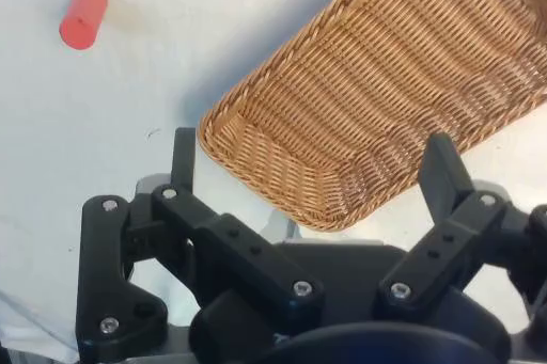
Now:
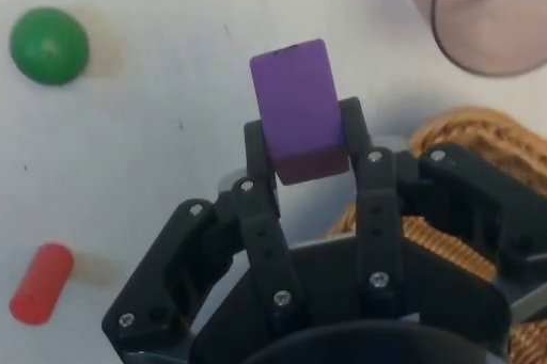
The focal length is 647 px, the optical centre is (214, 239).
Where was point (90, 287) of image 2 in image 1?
[117, 31]
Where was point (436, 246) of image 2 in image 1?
[417, 23]
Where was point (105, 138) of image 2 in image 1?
out of view
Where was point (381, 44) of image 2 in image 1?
out of view
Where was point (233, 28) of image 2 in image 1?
out of view
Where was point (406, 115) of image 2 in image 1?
out of view
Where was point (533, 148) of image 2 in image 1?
out of view
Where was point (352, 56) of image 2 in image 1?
out of view
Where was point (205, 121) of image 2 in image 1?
out of view
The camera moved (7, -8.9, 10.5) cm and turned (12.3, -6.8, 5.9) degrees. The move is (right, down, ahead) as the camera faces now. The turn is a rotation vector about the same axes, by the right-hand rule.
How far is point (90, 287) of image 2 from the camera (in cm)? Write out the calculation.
Same point in image 1: (117, 31)
Lens distortion: small
Corrected for the turn = (117, 31) rotated by (-12.3, 6.8, -5.9) degrees = (184, 184)
Shift in y = 184 − 287 = -103 px
Pixels from centre = 184 − 239 = -55 px
Depth = (focal length × move down − pixels from centre × move ahead) ÷ shift = (647 × (-8.9) − (-55) × 10.5) ÷ (-103) = (-5758.3 − (-577.5)) ÷ (-103) = -5180.8 ÷ (-103) = 50.3 cm
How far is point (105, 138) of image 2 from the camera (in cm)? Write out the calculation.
Same point in image 1: out of view, so can't triangulate
Depth ≈ 43.5 cm
